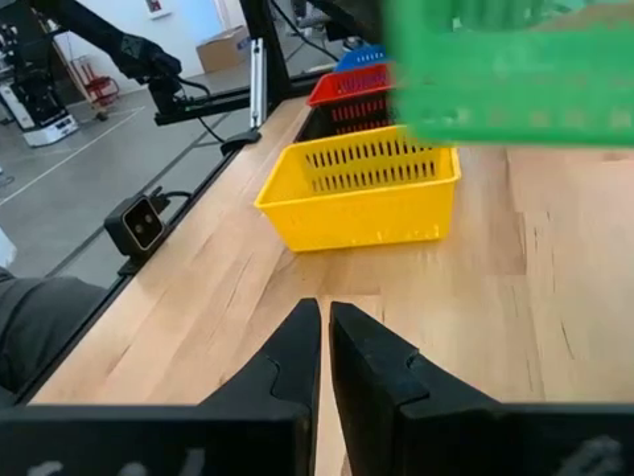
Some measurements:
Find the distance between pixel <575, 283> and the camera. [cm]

Roughly 27.3 cm from the viewpoint.

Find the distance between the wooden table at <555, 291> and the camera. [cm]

Roughly 27.1 cm from the viewpoint.

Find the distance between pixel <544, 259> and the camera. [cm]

Roughly 29.5 cm from the viewpoint.

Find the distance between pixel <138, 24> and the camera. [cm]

Roughly 445.4 cm from the viewpoint.

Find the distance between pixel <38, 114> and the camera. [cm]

Roughly 382.6 cm from the viewpoint.

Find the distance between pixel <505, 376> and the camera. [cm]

Roughly 23.3 cm from the viewpoint.

